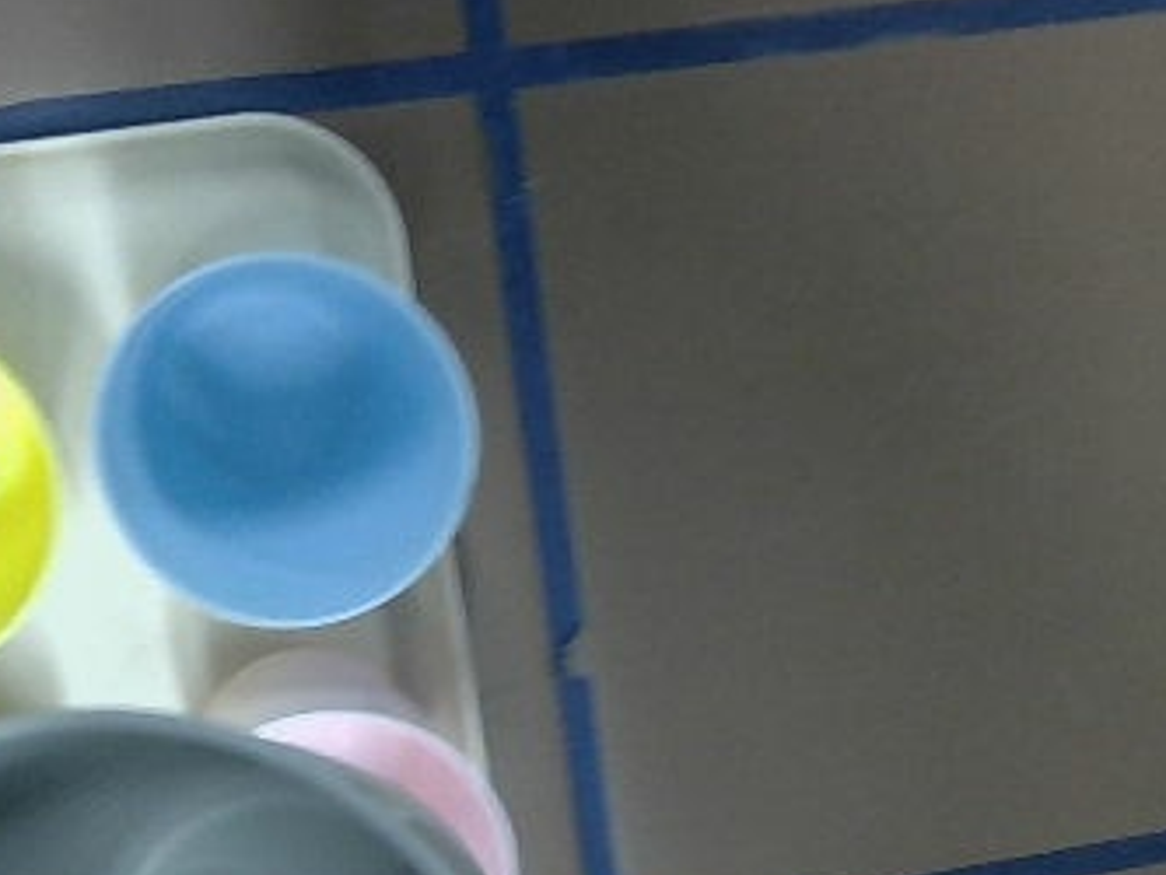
Question: Can you estimate how wide the cup seen at x=285, y=407 actually is (metres)?
Answer: 0.080 metres or so.

Question: camera to the cup seen at x=285, y=407 distance pls
Give it in metres.
Answer: That's 0.370 metres.

